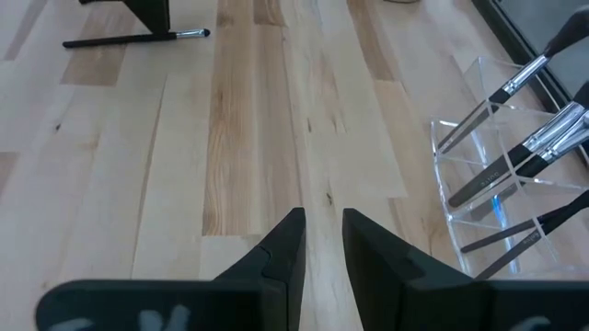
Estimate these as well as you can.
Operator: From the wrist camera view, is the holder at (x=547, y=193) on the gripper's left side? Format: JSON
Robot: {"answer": false}
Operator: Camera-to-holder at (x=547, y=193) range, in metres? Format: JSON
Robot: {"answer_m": 0.295}
